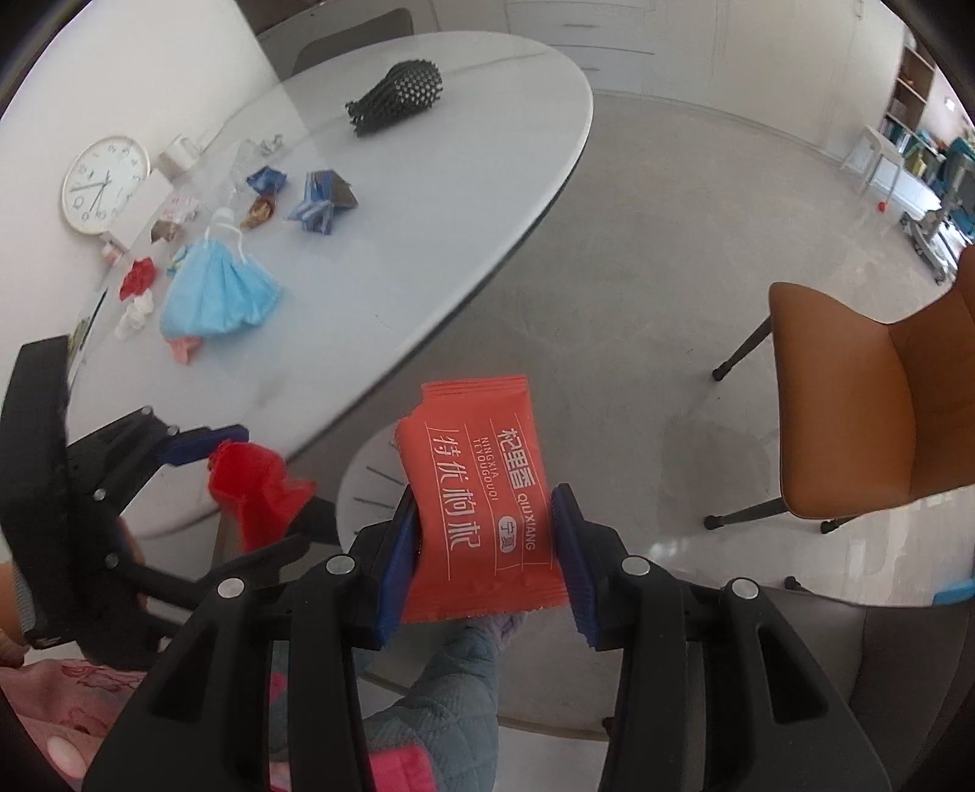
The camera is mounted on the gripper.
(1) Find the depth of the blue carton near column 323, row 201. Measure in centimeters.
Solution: Looks like 27.9 cm.
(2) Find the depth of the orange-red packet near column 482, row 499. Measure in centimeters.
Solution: Looks like 10.6 cm.
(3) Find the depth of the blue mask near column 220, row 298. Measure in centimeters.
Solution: Looks like 24.2 cm.
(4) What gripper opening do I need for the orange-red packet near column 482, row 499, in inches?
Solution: 1.6 in
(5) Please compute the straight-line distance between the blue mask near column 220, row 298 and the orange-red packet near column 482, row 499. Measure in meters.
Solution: About 0.279 m, straight-line.
